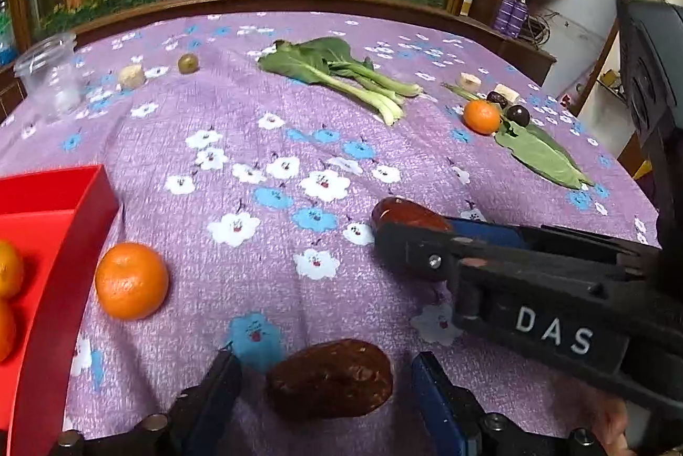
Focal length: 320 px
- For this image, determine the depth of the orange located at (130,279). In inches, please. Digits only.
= 4.5
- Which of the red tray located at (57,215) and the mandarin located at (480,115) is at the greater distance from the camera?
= mandarin
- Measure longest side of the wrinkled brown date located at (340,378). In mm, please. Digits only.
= 43
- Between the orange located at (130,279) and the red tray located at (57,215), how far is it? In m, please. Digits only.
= 0.106
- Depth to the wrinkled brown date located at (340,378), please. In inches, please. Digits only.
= 4.0
